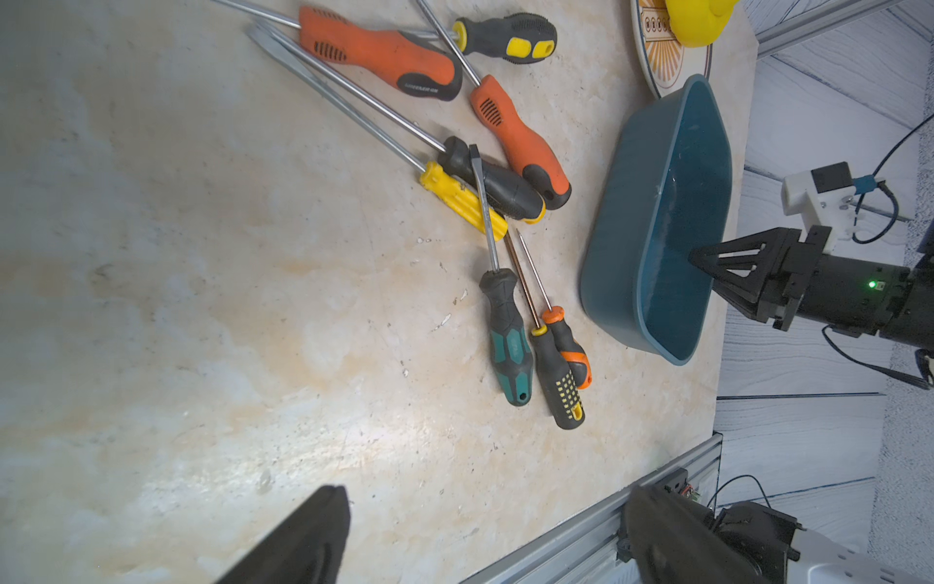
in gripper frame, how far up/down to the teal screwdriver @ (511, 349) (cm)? 4.1 centimetres down
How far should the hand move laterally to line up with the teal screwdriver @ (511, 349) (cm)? 2.4 centimetres to the right
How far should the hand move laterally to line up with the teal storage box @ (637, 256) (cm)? 12.9 centimetres to the right
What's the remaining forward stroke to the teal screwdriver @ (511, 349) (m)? 0.130 metres
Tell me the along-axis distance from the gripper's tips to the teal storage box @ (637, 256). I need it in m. 0.190 metres
